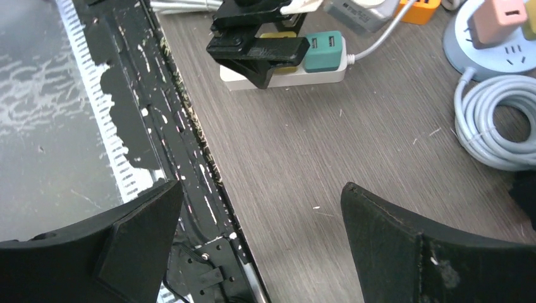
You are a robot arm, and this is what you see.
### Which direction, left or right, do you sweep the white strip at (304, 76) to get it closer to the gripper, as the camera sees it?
left

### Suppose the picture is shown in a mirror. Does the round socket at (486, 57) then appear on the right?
no

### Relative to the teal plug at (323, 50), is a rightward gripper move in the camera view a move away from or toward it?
toward

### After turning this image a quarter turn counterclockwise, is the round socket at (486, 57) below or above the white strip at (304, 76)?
above

